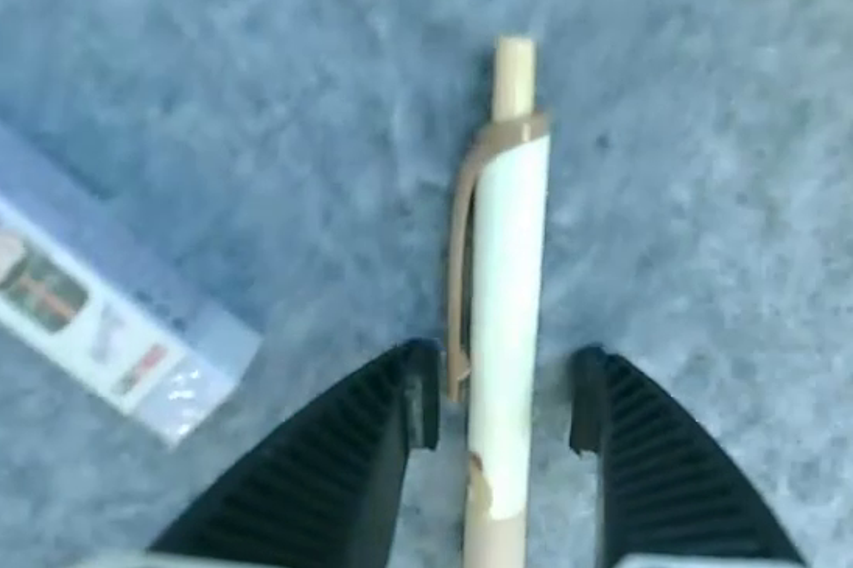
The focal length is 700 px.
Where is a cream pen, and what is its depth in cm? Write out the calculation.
Pixel: (503, 284)
Edge pixels: (448, 313), (538, 318)
Apparent size = sqrt((538 - 448)**2 + (318 - 313)**2) = 90 px
Real size ~ 1.5 cm
Depth = focal length * real size / apparent size = 700 * 1.5 / 90 = 11.7 cm
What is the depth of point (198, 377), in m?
0.11
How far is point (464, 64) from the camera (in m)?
0.11
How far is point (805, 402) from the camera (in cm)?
12.8
